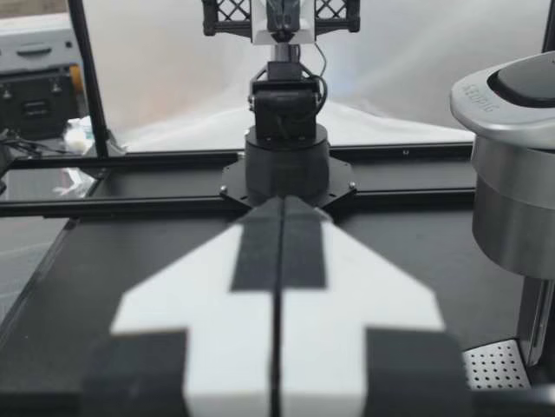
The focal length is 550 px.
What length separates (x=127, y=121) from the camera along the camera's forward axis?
40.39 inches

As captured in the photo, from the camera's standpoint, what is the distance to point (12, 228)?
77.6cm

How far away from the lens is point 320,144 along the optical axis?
2.522 ft

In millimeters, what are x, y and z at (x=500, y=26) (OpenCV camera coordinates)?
(372, -313, 909)

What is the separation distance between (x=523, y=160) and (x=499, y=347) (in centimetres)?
27.9

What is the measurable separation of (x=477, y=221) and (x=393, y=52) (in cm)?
73.3

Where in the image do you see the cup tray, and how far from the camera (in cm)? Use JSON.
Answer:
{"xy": [494, 366], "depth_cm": 48.6}

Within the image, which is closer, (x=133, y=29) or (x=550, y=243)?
(x=550, y=243)

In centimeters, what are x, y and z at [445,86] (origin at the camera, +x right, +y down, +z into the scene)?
(30.8, -23.5, 100.0)

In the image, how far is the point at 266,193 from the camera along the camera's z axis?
2.565ft

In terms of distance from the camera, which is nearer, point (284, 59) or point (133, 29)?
point (284, 59)

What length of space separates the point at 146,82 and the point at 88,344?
0.580m

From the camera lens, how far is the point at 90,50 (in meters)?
0.930

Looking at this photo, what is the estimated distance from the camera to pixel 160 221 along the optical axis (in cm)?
78.5

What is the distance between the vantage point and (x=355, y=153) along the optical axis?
95.0 cm

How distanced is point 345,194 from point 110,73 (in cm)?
48.4

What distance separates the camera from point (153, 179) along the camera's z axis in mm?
908

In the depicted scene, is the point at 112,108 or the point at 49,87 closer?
the point at 112,108
